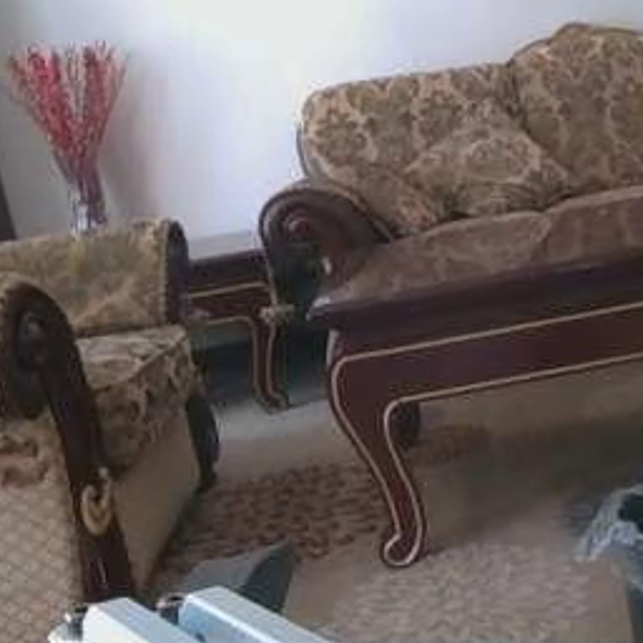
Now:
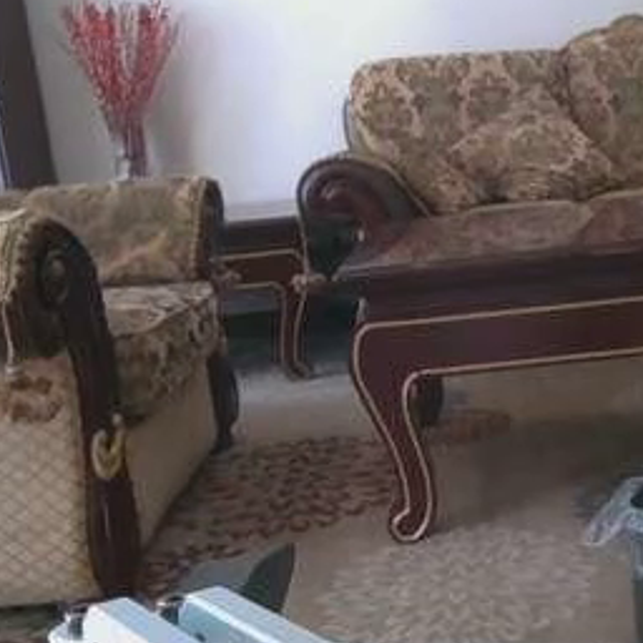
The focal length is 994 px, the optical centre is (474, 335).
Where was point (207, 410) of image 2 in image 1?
[189, 452]
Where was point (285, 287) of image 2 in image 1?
[254, 320]
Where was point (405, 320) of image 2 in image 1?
[381, 350]
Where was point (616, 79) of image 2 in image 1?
[564, 87]
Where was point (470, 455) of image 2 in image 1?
[454, 474]
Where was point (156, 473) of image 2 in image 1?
[146, 520]
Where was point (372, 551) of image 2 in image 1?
[367, 579]
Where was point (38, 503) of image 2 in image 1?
[32, 563]
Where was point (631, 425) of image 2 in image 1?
[608, 430]
